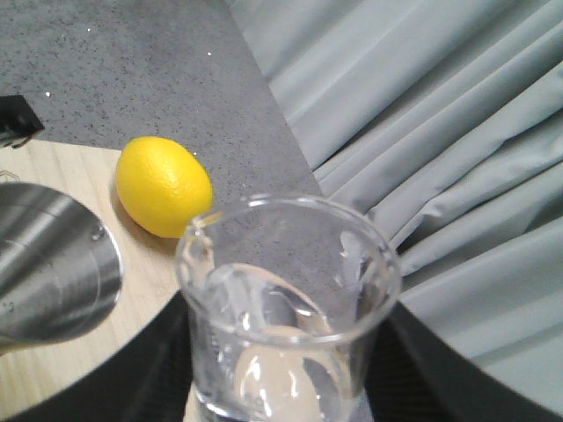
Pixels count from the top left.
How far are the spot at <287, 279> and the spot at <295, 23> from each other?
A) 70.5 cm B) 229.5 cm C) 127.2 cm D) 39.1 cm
A)
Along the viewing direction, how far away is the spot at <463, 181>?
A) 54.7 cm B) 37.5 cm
A)
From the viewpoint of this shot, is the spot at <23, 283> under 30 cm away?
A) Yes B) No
A)
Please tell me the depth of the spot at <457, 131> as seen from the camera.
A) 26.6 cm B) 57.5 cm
B)
